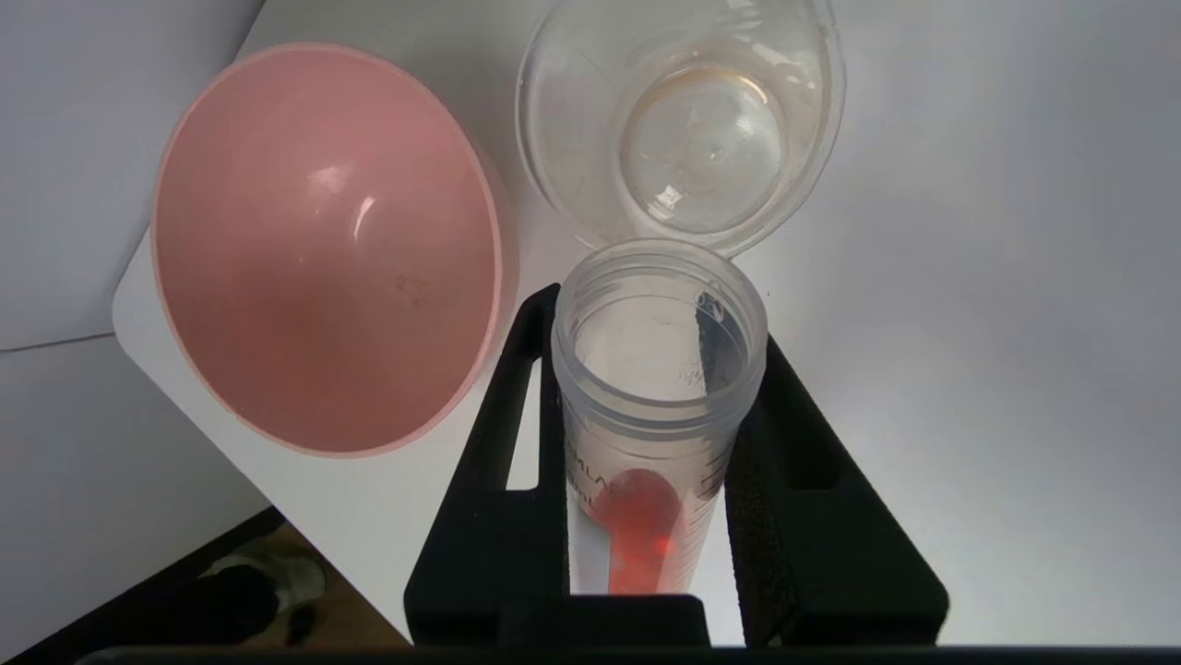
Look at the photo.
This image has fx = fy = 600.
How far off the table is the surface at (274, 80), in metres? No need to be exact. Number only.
0.07

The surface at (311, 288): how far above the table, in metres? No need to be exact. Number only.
0.02

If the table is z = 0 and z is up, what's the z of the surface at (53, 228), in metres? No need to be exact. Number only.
0.05

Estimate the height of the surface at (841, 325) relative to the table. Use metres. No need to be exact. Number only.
0.00

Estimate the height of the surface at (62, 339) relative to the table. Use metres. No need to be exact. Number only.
0.02

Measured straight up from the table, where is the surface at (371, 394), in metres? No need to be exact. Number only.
0.04

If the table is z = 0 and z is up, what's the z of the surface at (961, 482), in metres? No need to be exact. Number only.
0.00

